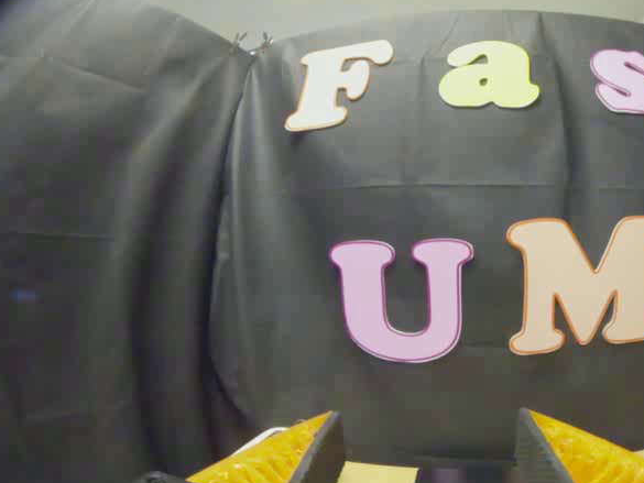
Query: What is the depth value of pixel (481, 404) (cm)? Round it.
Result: 62 centimeters from the camera.
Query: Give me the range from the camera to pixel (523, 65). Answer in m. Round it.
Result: Close to 0.64 meters.
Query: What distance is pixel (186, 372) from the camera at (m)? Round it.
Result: Somewhere near 0.78 meters.
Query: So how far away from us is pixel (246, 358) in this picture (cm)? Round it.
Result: Around 83 centimeters.
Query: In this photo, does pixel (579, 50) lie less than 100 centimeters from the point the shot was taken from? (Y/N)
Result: Y.
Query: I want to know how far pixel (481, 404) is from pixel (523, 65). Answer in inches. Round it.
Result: My estimate is 35 inches.
